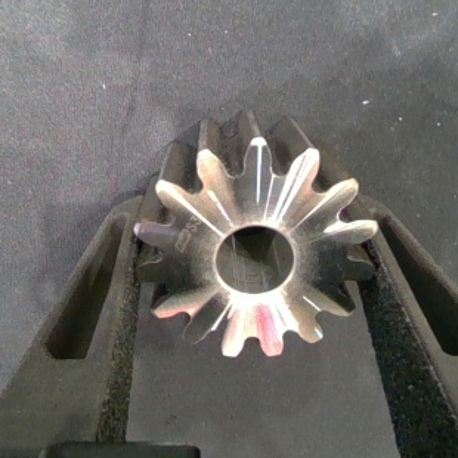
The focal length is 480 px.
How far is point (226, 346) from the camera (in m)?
0.104
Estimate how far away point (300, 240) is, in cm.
9.5
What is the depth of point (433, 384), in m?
0.073
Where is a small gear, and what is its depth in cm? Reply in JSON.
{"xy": [254, 254], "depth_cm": 10.2}
